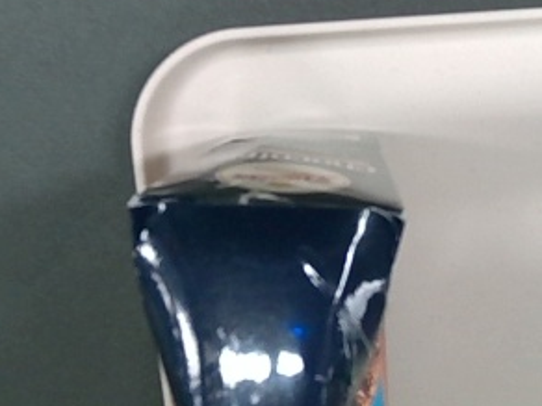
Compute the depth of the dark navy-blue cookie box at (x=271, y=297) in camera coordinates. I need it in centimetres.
Roughly 11.8 centimetres from the viewpoint.

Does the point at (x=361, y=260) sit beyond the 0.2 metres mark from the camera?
no

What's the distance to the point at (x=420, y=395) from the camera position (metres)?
That's 0.230 metres.

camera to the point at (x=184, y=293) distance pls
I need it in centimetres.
It's about 11.8 centimetres away.

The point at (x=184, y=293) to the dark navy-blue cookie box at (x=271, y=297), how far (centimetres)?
I'd say 1.4 centimetres.

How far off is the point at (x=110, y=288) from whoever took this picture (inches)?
8.1 inches or so.

